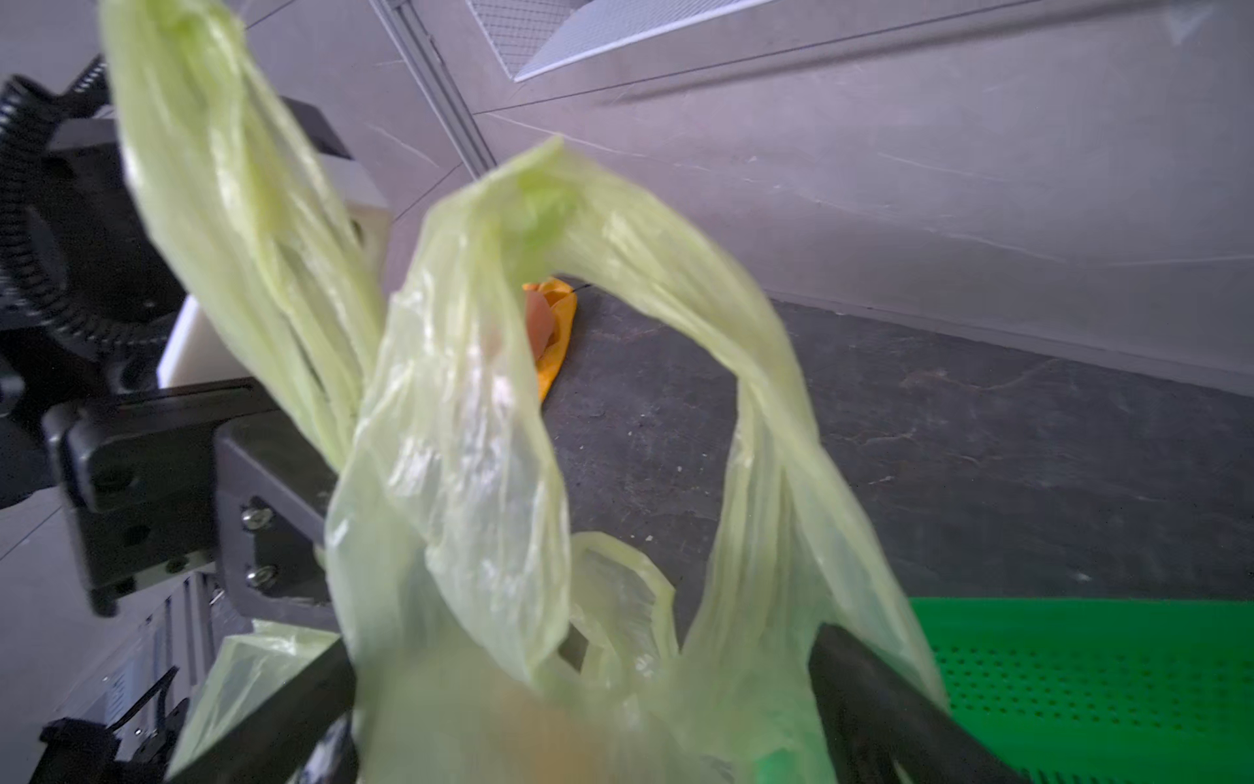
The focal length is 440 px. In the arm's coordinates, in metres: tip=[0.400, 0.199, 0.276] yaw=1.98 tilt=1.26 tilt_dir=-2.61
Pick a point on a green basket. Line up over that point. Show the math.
Green basket: pixel (1094, 690)
Where the gripper would land: (759, 779)
Gap right in the picture ≈ 0.159 m
Gap up in the picture ≈ 0.020 m
Picture right, in the arm's axes = (cos(yaw), sin(yaw)) = (cos(1.98), sin(1.98)) = (-0.398, 0.917)
Picture up, in the arm's axes = (-sin(yaw), cos(yaw)) = (-0.917, -0.398)
Move = gap right * picture right + gap up * picture up = 0.159 * (-0.398, 0.917) + 0.020 * (-0.917, -0.398) = (-0.082, 0.138) m
Target = tip + move = (0.400, 0.199) + (-0.082, 0.138) = (0.318, 0.337) m
Distance to move = sqrt((-0.082)^2 + 0.138^2) = 0.161 m
Lined up already (within 0.02 m)? 0.161 >= 0.02, so no
